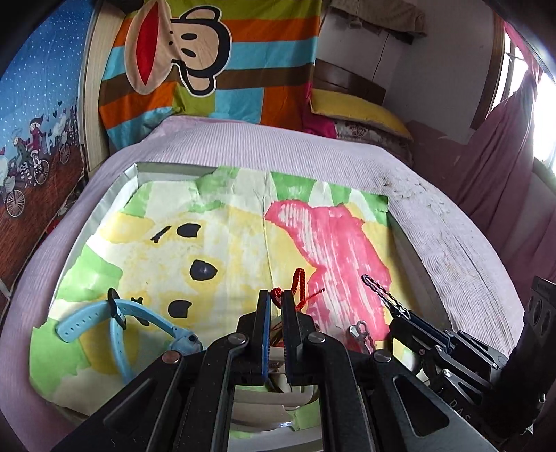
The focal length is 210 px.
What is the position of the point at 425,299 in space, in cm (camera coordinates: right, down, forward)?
(18.2, 6.9, 20.5)

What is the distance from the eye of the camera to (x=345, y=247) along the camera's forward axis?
23.9cm

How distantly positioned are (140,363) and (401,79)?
6.535ft

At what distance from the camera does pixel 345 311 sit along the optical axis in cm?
18.2

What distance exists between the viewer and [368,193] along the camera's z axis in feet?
0.916

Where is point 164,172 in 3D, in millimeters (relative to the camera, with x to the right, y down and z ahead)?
(-124, -78, 208)

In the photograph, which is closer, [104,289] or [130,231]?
[104,289]

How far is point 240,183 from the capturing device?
22.9 cm

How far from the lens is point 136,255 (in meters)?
0.155

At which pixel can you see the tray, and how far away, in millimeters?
(104, 205), 147 millimeters

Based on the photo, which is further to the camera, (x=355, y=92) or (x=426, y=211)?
(x=355, y=92)

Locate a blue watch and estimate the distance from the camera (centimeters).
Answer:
(117, 323), 9.5 centimeters

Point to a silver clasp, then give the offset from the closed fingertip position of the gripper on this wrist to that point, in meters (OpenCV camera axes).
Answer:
(359, 330), offset (0.077, 0.044, 0.040)

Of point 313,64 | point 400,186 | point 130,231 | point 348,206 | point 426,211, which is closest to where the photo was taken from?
point 130,231

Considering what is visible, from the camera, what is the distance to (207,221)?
0.670ft

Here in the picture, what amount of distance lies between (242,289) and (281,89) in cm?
129.0

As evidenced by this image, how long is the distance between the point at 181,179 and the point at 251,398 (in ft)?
0.721

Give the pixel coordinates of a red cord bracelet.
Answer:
[300,283]

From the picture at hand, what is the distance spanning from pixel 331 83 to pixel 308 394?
168.7cm

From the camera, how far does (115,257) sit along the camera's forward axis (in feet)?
0.469

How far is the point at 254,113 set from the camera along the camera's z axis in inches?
43.56
